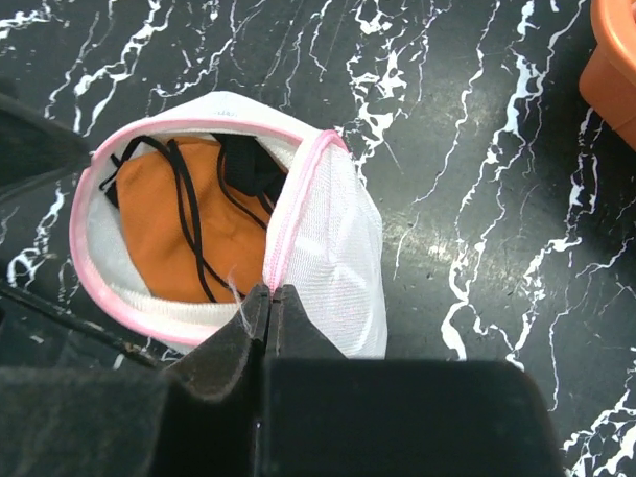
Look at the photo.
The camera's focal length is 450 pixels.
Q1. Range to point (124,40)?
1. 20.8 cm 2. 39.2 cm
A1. 2

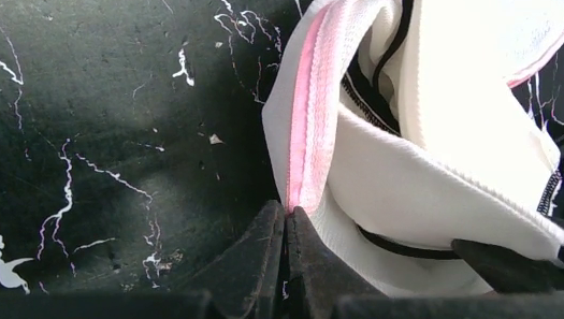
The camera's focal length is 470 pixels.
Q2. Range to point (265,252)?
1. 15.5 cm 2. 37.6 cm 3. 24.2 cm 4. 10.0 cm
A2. 4

